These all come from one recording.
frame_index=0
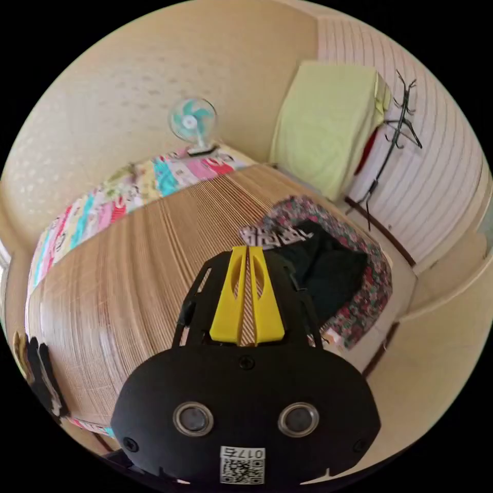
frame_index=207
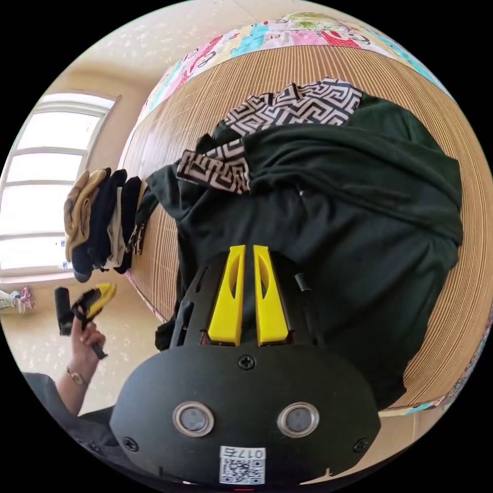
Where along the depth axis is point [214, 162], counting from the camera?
about 7.1 inches

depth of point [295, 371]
about 1.6 inches

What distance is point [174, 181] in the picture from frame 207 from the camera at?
about 10.1 inches

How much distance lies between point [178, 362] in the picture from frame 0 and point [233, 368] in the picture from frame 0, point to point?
about 0.9 inches

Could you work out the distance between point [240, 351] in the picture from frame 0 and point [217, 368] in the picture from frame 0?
about 0.4 inches

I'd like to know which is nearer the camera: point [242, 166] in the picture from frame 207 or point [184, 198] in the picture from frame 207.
point [242, 166] in the picture from frame 207

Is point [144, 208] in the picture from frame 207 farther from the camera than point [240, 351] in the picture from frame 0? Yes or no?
yes

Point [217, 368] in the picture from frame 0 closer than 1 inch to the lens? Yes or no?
no

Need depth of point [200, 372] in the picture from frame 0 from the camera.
about 1.6 inches

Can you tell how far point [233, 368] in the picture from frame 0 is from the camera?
about 1.7 inches

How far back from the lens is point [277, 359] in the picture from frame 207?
about 1.8 inches

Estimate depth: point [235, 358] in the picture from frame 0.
about 1.8 inches

